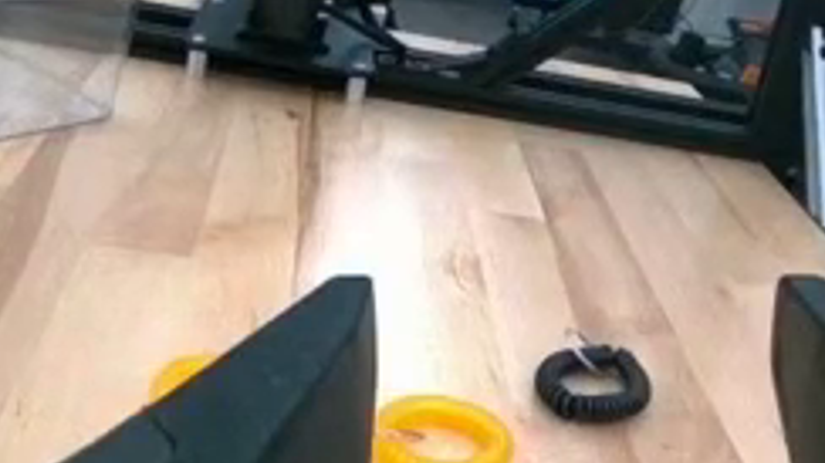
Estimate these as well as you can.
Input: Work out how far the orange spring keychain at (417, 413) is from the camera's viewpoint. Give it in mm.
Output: 421 mm
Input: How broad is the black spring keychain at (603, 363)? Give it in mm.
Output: 41 mm
